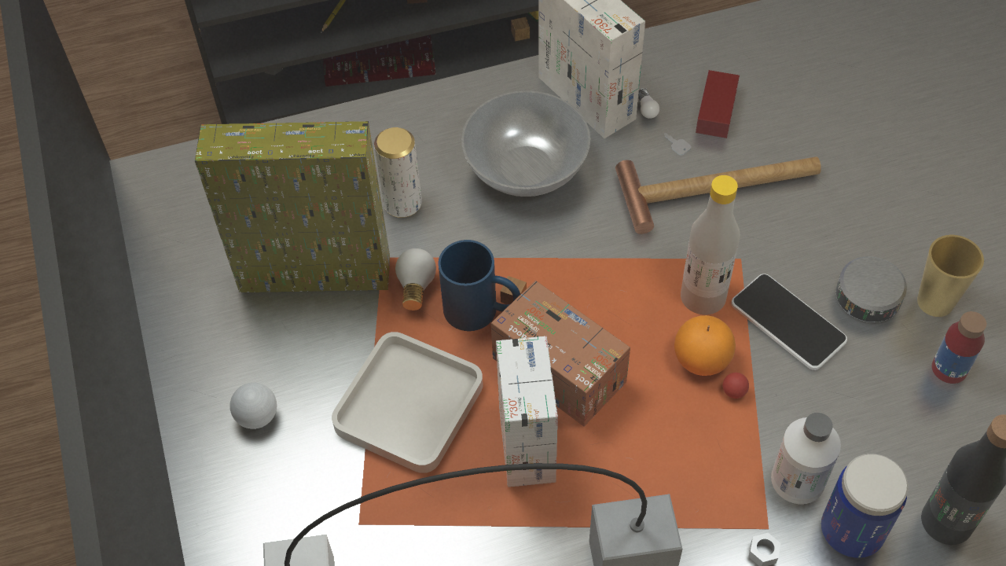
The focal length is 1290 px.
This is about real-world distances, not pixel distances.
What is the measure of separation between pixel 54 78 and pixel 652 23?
1.85 meters

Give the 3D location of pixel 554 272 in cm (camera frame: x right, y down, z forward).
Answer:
(6.9, -1.4, 172.3)

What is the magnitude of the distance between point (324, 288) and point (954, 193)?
0.87 m

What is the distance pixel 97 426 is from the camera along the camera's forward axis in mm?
1183

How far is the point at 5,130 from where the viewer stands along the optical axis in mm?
2946

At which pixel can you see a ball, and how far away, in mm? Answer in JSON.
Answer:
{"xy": [736, 385], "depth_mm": 1585}

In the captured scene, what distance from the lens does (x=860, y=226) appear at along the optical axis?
5.763 ft

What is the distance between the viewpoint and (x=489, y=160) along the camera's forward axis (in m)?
1.82

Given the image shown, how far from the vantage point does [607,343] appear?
1559mm

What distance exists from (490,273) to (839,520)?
0.50 m

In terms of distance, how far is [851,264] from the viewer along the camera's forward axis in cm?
167.8

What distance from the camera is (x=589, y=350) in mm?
1553

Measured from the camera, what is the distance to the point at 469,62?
9.218ft

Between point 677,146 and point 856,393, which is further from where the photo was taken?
point 677,146

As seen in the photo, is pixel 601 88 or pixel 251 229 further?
pixel 601 88

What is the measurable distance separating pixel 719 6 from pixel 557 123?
56.47 inches

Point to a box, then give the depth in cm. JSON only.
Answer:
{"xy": [526, 408], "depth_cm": 142.0}

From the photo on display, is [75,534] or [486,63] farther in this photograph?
[486,63]

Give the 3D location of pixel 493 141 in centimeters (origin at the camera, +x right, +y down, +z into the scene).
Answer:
(-1.4, -20.0, 183.6)
